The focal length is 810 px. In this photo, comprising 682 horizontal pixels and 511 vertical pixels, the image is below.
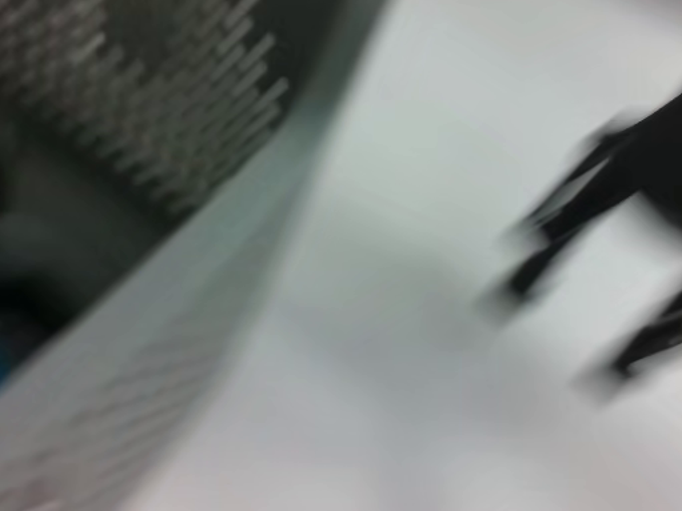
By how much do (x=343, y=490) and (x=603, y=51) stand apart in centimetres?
50.6

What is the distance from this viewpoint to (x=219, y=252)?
182 millimetres

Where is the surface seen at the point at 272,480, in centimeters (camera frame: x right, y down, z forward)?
(-2.7, 9.1, 32.7)

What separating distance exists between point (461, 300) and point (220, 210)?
269mm

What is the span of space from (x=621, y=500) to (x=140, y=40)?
295 millimetres

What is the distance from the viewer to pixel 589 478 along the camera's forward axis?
38.8 cm

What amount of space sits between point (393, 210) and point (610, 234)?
15.5cm

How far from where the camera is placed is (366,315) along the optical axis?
1.331ft

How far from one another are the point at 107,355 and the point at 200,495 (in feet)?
0.57

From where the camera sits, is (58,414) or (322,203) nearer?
(58,414)

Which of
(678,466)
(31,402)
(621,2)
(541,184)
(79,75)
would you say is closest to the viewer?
(31,402)

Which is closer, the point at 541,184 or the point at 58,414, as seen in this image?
the point at 58,414

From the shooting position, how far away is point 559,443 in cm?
39.5

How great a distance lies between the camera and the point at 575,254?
498 millimetres

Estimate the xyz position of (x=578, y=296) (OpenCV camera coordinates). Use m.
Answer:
(0.138, 0.024, 0.473)

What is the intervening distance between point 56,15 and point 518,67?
402 millimetres

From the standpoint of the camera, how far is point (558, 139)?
575mm

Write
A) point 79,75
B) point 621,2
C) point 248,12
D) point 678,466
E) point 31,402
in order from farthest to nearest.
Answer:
point 621,2
point 678,466
point 79,75
point 248,12
point 31,402

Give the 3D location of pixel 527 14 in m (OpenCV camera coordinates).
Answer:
(0.159, -0.206, 0.696)

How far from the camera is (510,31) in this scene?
658 millimetres

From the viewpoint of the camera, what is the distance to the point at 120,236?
0.34m

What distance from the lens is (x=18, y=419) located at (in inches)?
5.63
